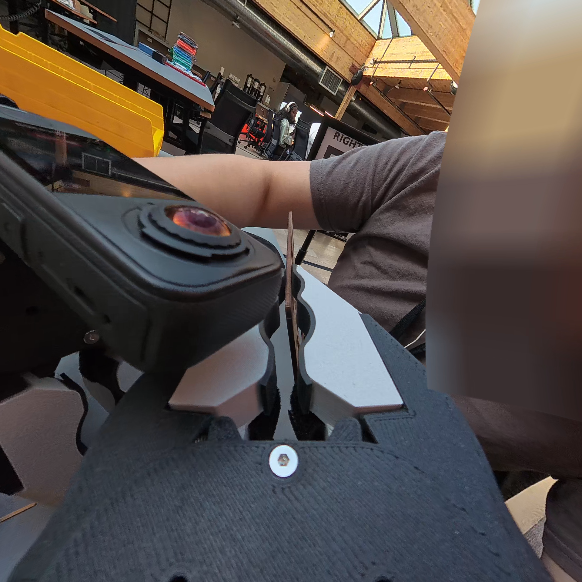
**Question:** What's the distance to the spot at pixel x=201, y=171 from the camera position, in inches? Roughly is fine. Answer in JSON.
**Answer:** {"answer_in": 12}

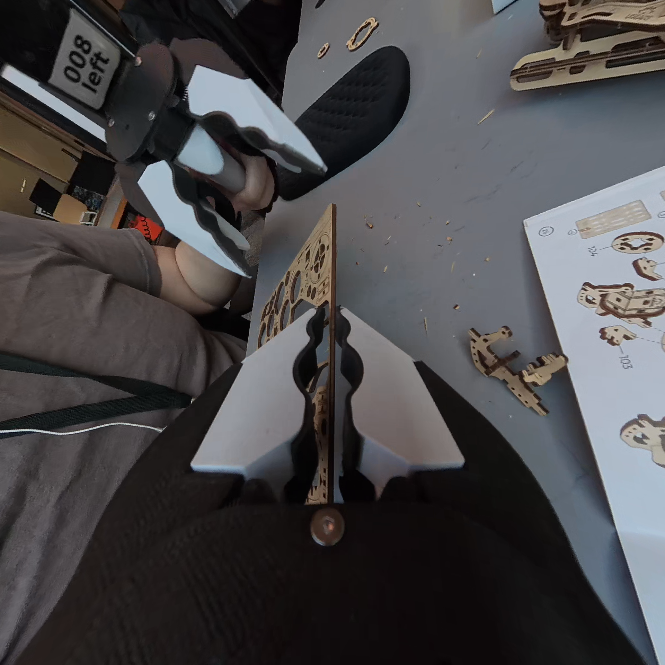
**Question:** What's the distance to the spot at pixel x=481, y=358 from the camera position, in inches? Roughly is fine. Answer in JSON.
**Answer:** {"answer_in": 6}

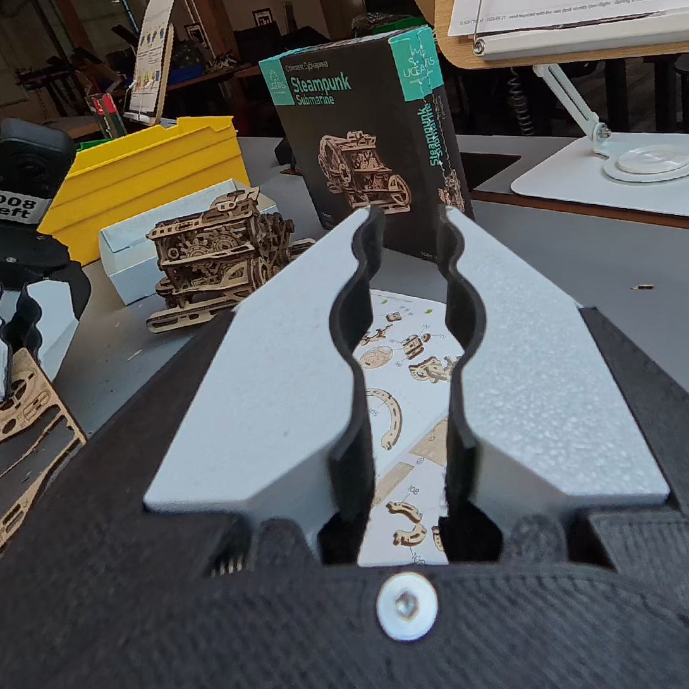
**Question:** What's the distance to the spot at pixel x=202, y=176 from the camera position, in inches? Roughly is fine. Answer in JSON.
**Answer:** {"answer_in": 27}

